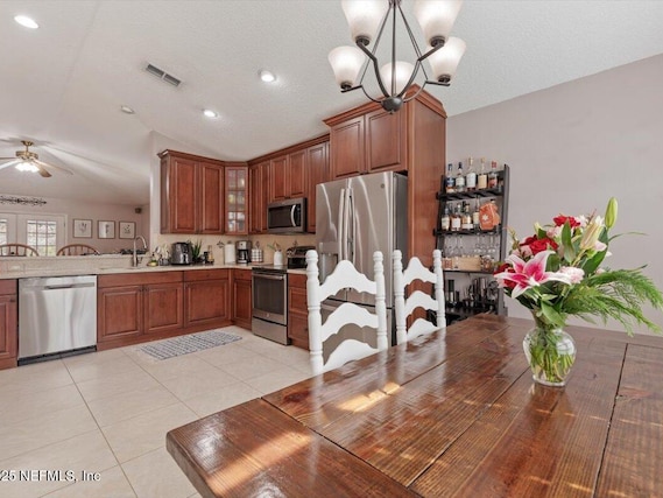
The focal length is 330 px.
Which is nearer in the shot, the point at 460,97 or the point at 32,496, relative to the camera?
the point at 32,496

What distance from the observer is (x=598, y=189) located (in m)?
2.35

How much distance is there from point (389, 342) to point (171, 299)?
113 inches

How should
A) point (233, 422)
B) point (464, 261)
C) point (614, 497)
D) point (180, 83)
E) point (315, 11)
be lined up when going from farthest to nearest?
1. point (180, 83)
2. point (464, 261)
3. point (315, 11)
4. point (233, 422)
5. point (614, 497)

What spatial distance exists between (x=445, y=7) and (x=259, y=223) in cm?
397

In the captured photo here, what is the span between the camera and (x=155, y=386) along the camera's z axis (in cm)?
269

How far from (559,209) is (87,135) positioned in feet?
20.5

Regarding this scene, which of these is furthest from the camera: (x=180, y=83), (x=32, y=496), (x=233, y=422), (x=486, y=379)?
(x=180, y=83)

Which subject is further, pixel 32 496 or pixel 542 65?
pixel 542 65

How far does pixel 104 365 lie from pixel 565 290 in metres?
3.77

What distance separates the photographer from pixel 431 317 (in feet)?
9.65

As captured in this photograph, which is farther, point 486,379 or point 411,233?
point 411,233

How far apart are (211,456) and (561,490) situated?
1.99 ft

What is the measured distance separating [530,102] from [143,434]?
3.72 m

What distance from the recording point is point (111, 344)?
370cm

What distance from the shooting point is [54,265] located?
14.5ft

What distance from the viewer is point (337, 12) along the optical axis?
2.30 m

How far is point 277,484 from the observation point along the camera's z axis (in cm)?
54

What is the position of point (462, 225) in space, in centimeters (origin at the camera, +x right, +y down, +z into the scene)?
(115, -20, 280)

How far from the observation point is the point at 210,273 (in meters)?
4.48

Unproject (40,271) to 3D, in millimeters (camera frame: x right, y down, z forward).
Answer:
(-3619, 276, 4223)

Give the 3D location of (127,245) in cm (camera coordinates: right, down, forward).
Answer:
(-567, -10, 935)

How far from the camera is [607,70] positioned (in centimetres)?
231
